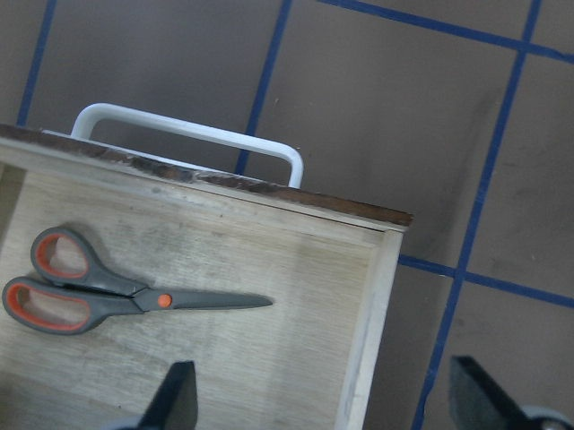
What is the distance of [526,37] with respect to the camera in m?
0.41

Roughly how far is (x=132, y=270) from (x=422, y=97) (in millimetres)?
320

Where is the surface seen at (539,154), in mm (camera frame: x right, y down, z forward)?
(252, -62, 416)

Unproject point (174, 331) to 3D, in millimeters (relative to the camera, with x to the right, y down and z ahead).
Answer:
(-86, 88, 316)

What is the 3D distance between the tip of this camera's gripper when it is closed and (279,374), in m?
0.16

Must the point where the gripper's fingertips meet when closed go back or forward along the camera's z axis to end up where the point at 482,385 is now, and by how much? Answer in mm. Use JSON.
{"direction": "back", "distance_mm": 38}

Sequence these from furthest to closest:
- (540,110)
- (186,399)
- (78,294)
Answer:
(540,110) → (78,294) → (186,399)

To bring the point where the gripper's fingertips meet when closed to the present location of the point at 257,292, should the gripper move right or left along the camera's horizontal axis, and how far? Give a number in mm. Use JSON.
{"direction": "left", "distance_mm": 35}

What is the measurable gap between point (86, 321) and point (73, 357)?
0.03 meters

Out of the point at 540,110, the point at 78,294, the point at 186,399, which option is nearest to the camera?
the point at 186,399

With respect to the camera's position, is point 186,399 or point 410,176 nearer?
point 186,399

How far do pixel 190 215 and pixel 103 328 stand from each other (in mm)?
108

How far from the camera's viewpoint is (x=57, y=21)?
439 millimetres

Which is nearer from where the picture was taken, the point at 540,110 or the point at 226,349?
the point at 226,349

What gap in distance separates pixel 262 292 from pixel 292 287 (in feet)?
0.08

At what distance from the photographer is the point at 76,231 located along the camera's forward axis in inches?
12.65

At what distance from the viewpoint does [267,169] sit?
0.43 m

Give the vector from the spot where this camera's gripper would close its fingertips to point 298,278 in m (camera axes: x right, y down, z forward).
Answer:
(-0.005, -0.011, 0.158)

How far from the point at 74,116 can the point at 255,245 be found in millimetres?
264

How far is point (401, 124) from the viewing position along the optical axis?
0.42 m

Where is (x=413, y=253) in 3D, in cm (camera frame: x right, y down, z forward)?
(12.8, 3.8, 42.3)

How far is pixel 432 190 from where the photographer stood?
0.42m

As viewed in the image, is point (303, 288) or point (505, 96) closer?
point (303, 288)

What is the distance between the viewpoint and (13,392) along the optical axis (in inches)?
12.33

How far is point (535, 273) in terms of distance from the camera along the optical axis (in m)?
0.42

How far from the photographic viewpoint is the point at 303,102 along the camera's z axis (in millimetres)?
428

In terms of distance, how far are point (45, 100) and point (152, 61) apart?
4.85 inches
